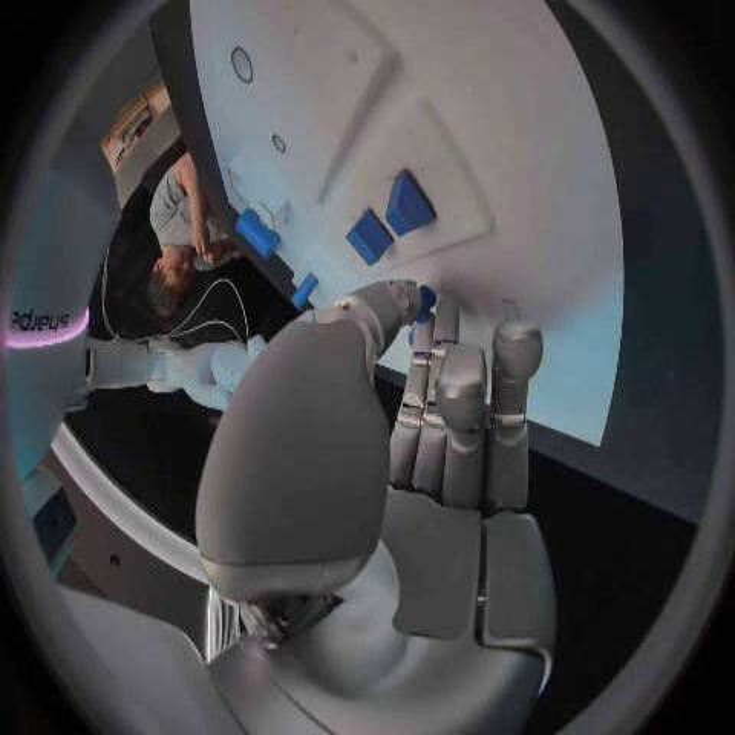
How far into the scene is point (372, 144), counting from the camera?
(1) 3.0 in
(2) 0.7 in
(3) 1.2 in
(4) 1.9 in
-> 1
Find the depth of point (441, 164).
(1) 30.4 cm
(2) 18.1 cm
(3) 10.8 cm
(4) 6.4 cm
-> 4
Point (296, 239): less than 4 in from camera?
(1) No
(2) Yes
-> 1
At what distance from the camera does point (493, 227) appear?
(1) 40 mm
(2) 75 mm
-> 2
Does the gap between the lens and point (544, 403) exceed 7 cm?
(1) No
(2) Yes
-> 2
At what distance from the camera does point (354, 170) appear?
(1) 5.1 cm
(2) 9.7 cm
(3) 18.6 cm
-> 2
